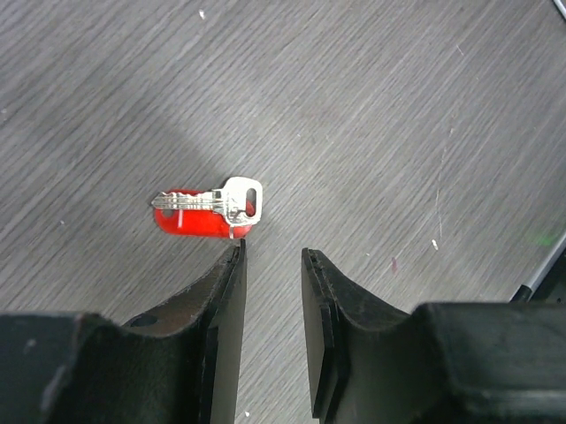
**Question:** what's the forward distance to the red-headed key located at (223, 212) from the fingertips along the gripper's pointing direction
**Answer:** 30 millimetres

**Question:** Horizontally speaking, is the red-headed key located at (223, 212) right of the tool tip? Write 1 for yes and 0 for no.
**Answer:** 0

